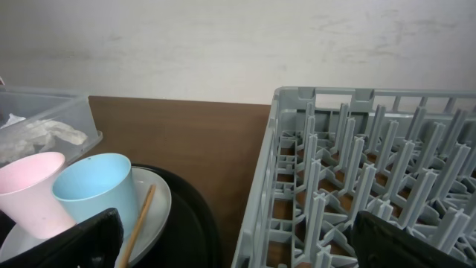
1. gripper to the small pink cup seen at (30,205): go left or go right?
Pretty sure it's left.
2. Could you estimate how far the light-blue cup seen at (93,185) is from the fingertips of the gripper?
It's 25.0 cm.
3. My fingers vs the plate seen at (18,242): how far apart, left to right?
It comes to 24.7 cm left.
4. How far in front of the tool tip does the small pink cup seen at (30,205) sit along the gripper's pointing direction, ignoring sideways offset?
Something like 12.2 cm.
5. What is the remaining forward travel for the fingers to reach the plate seen at (18,242)?
Something like 12.3 cm.
